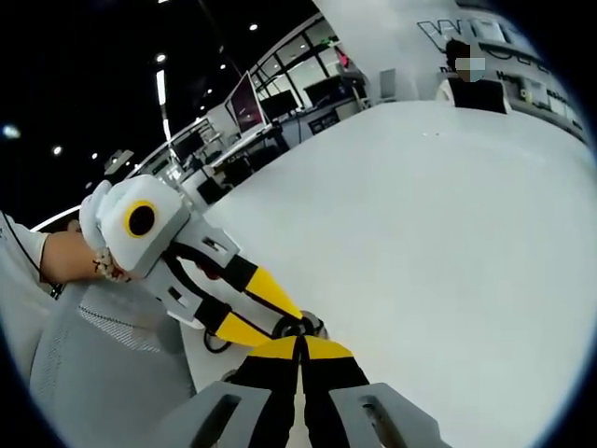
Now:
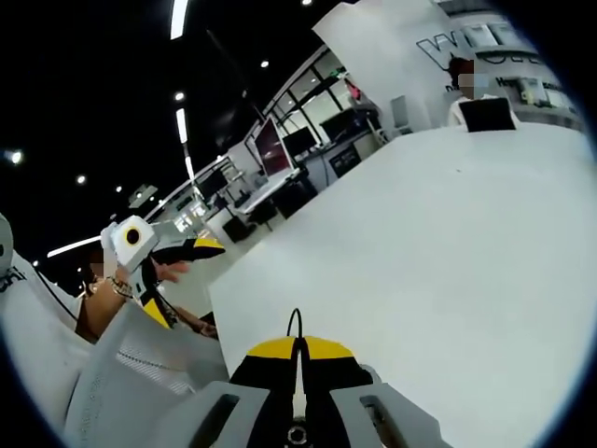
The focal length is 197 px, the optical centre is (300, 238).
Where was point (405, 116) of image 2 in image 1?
[392, 88]
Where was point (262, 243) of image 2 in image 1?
[227, 197]
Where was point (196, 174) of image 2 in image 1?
[173, 136]
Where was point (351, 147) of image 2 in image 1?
[332, 112]
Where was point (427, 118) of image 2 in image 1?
[416, 93]
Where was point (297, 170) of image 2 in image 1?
[269, 125]
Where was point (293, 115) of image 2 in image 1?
[277, 79]
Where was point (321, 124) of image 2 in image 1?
[305, 89]
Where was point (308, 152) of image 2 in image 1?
[288, 115]
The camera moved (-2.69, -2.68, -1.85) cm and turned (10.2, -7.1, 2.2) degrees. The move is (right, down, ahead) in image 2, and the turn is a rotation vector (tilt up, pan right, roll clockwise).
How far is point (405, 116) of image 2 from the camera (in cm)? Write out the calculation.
Same point in image 1: (392, 88)
Lens distortion: too large to triangulate
Estimated depth ≈ 157.5 cm
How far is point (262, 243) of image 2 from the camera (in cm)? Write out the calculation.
Same point in image 1: (227, 197)
Lens distortion: small
Without the rotation = (227, 197) rotated by (-10.2, 7.1, -2.2) degrees = (254, 236)
Shift in x = 254 - 262 = -8 px, too small to triangulate
Estimated depth ≈ 60.4 cm
